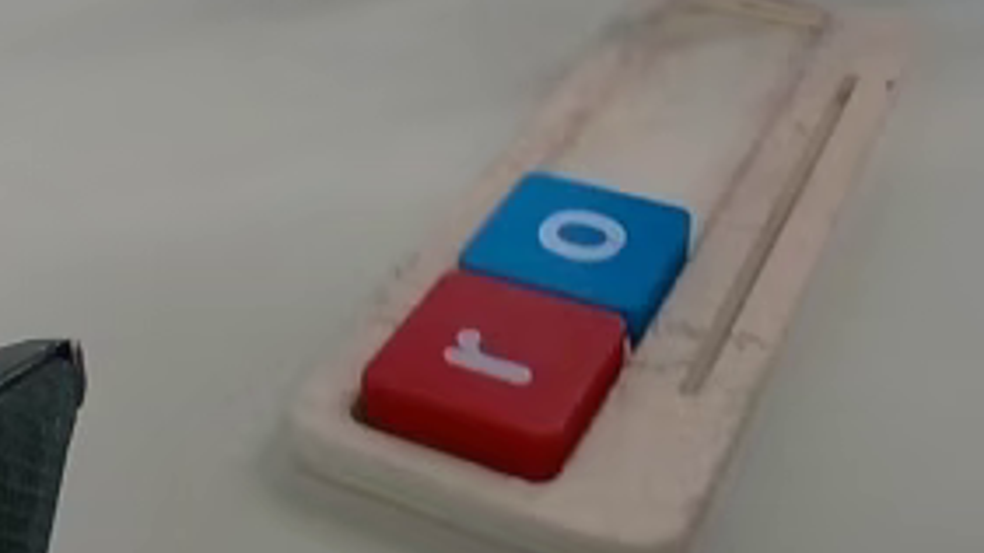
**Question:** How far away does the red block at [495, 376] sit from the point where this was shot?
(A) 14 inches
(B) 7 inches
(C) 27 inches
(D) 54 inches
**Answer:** (B)

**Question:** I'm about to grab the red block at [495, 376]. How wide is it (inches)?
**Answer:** 1 inch

